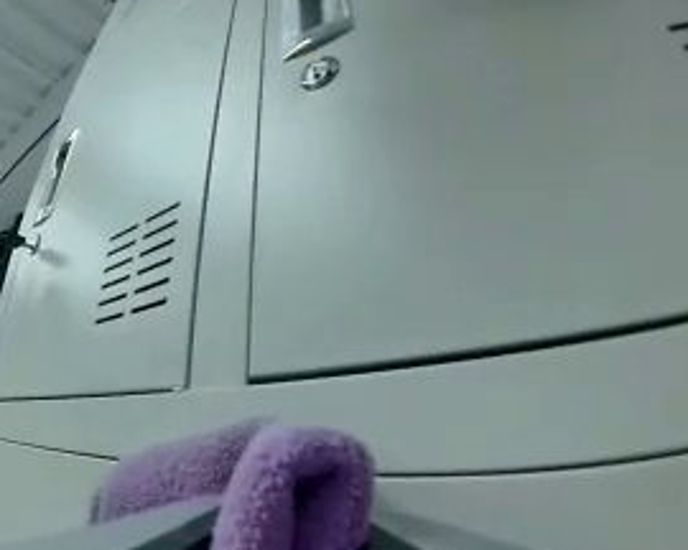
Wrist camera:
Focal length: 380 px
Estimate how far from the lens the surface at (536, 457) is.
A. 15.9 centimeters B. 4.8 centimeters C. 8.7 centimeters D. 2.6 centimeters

C

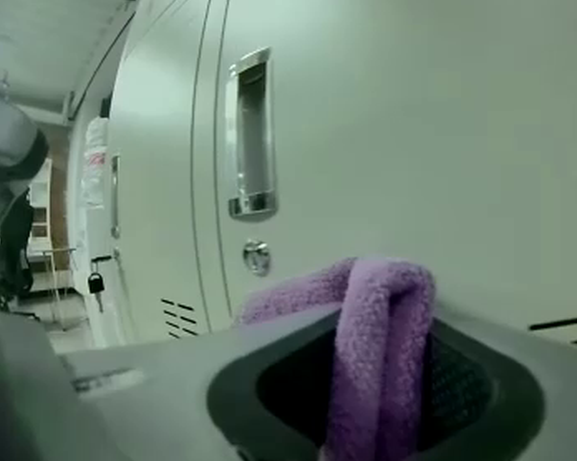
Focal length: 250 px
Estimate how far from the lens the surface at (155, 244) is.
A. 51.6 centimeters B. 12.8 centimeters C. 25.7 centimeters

C

